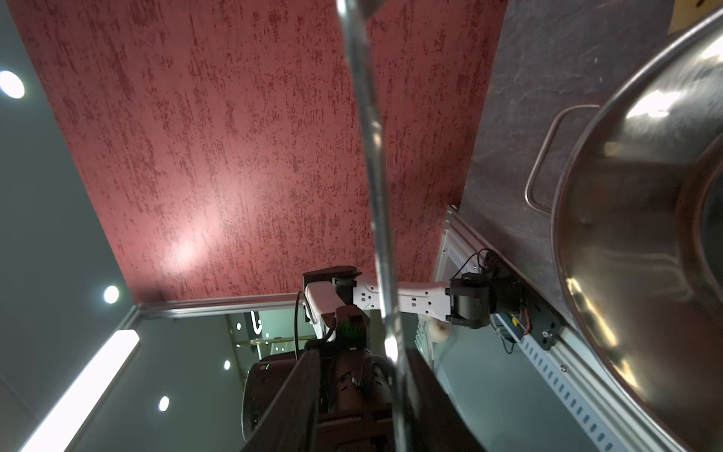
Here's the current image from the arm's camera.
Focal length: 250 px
If I'm looking through this camera, how far away is the point at (269, 431) (inches)?
2.4 in
What's the difference between how far the point at (340, 292) is and how far the point at (411, 429) is from the camera (inches)?
18.2 in
i need the depth for the point at (85, 123)
(in inches)
21.4 in
Check whether the point at (180, 146) lies at a greater depth than the point at (511, 117). Reply YES or NO.
YES
From the camera, how far is the point at (186, 60) (inches)?
20.6 in
